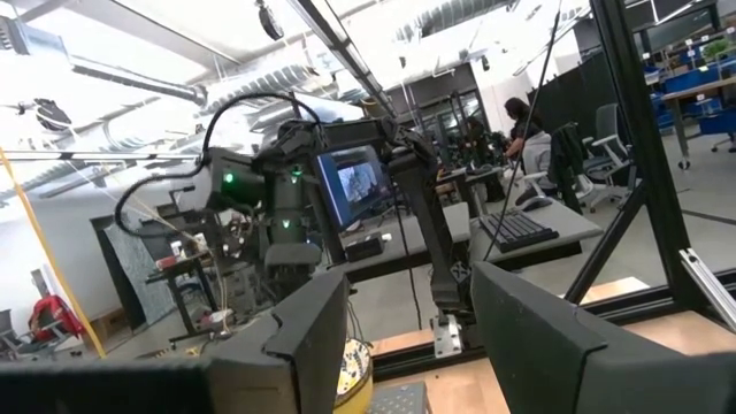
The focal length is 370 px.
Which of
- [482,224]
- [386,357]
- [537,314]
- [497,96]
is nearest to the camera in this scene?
[537,314]

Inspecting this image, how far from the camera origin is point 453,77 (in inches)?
213.39

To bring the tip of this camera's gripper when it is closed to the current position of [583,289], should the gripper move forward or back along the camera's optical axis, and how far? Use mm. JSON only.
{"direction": "forward", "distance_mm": 544}

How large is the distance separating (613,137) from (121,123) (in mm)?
5670

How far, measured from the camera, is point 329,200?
3.573 ft

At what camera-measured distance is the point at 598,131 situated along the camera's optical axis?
11.510 feet

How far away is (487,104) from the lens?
5.343m

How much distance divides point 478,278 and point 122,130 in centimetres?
578.6

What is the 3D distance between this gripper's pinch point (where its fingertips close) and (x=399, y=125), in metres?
0.546

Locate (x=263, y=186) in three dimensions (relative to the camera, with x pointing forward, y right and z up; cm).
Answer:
(46.0, -13.2, 2.9)

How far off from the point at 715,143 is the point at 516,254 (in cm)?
522.5

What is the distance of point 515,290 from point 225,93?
17.051 feet

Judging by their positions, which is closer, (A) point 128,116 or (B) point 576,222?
(B) point 576,222

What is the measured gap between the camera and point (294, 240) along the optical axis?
0.443m

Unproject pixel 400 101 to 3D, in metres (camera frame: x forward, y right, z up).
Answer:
(5.548, 0.445, 1.623)

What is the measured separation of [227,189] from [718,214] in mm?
3683

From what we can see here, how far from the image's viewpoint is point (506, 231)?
1127mm

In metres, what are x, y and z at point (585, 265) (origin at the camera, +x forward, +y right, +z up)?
(0.654, 0.380, -0.096)

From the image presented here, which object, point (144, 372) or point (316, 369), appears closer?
point (144, 372)

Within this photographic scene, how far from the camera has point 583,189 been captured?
3502 mm

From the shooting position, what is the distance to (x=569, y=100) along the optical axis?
11.919 feet

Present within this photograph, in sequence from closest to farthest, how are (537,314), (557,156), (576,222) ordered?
(537,314) < (576,222) < (557,156)

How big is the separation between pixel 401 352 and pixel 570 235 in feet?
1.789

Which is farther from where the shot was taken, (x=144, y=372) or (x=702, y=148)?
(x=702, y=148)

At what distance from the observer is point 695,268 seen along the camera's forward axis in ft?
1.942

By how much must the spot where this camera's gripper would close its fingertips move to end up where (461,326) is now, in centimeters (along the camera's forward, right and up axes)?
(62.9, 17.0, -21.0)

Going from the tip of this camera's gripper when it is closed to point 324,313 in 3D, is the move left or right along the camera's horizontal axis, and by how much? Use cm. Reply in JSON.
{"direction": "left", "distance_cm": 2.0}
